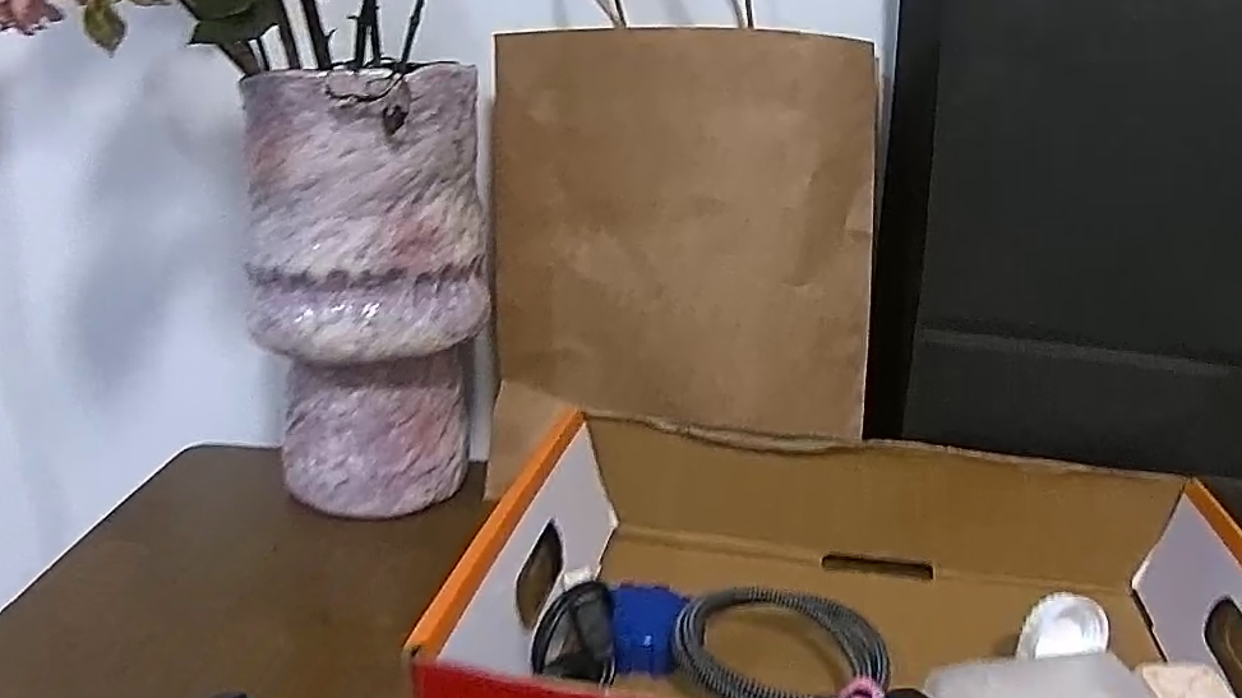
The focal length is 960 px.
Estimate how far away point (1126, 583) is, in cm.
45.0
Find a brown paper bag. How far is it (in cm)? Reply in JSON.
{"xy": [683, 179], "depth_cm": 48.2}
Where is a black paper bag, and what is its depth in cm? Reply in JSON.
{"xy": [1116, 151], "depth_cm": 39.7}
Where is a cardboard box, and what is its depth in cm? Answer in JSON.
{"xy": [938, 541], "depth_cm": 46.9}
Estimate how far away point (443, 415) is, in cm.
53.0
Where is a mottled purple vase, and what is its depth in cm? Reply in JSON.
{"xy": [364, 231], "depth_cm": 44.8}
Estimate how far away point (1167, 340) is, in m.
0.424
